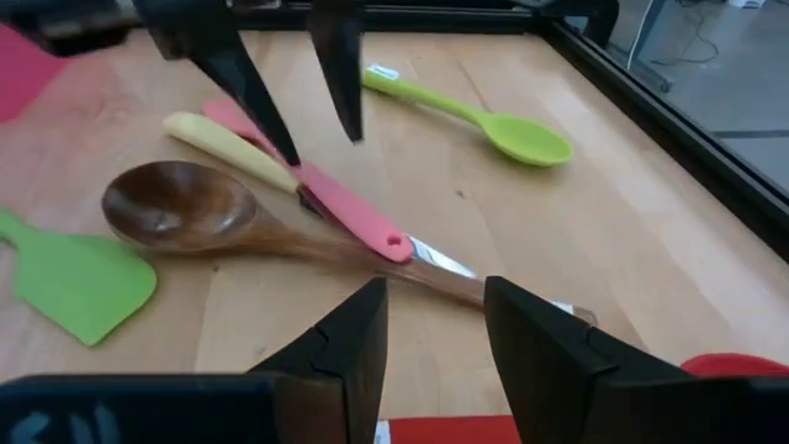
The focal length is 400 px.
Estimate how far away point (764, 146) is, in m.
2.041
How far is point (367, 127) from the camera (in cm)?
28.2
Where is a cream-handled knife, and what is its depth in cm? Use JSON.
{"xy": [228, 141], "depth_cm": 24.6}
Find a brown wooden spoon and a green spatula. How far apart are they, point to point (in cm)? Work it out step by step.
Brown wooden spoon: pixel (179, 202), depth ≈ 19.7 cm
Green spatula: pixel (74, 284), depth ≈ 17.0 cm
Offset across the image ≈ 4.7 cm
Depth offset = 19.7 - 17.0 = 2.7 cm
Straight-line distance = √(offset across the image² + depth offset²) = √(4.7² + 2.7²) = 5.4 cm
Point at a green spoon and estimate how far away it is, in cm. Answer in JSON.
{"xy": [494, 123], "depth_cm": 27.4}
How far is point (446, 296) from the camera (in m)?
0.184
